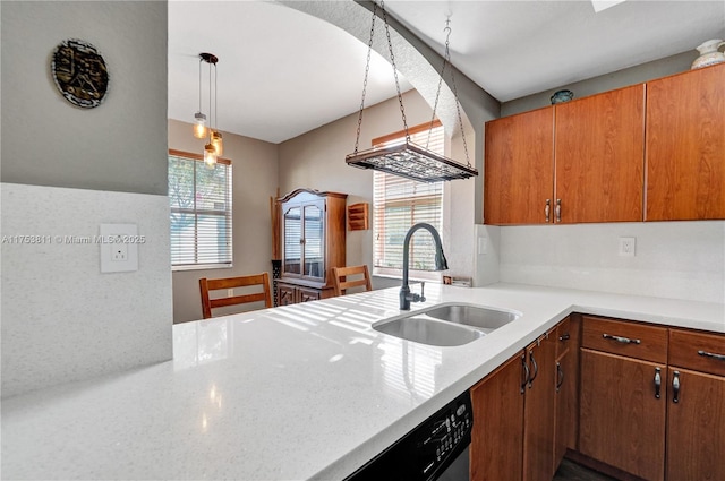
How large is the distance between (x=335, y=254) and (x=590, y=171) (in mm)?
2242

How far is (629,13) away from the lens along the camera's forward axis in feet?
4.87

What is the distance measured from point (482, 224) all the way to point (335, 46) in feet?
5.27

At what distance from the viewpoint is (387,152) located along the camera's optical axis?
1.21m

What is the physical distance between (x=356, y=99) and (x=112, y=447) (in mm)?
3026

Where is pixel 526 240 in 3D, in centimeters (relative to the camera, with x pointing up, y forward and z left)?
(0, 238, -124)

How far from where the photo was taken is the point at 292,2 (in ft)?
4.39

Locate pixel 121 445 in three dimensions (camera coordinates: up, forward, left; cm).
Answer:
(-34, 52, 40)

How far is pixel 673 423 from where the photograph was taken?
4.65ft

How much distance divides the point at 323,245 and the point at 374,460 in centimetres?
278

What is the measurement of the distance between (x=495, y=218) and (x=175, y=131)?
3.54 m

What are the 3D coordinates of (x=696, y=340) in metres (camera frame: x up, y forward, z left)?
(-0.43, 1.37, -1.45)

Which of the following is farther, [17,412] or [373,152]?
[373,152]

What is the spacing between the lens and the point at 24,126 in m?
0.67

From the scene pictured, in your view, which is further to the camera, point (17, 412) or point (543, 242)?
point (543, 242)

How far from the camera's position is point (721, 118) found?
4.84ft

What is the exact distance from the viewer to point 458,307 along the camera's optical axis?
1.71m

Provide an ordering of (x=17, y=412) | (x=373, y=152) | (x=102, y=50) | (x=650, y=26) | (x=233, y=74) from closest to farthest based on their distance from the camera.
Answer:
(x=17, y=412)
(x=102, y=50)
(x=373, y=152)
(x=650, y=26)
(x=233, y=74)

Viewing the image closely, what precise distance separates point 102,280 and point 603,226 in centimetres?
255

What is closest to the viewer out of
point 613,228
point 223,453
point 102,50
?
point 223,453

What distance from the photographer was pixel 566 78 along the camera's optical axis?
2092 mm

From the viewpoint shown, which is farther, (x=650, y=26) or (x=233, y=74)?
(x=233, y=74)

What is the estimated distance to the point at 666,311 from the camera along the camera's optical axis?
4.95 ft
